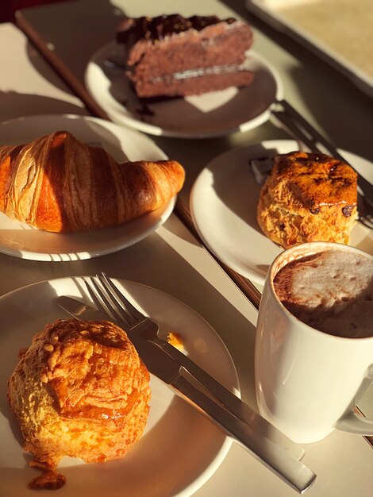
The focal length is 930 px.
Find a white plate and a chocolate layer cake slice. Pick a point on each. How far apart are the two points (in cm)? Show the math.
White plate: at (186, 109), depth ≈ 80.8 cm
Chocolate layer cake slice: at (185, 54), depth ≈ 82.4 cm
Gap across the image ≈ 5.1 cm
Depth gap = 82.4 − 80.8 = 1.6 cm
Straight-line distance = √(gap across the image² + depth gap²) = √(5.1² + 1.6²) = 5.3 cm
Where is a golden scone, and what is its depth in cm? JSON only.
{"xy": [79, 392], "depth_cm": 49.7}
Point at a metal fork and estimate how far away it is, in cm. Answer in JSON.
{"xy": [205, 380], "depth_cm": 53.0}
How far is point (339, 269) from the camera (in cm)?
51.1
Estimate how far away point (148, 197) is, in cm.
64.2
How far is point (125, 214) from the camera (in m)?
0.64
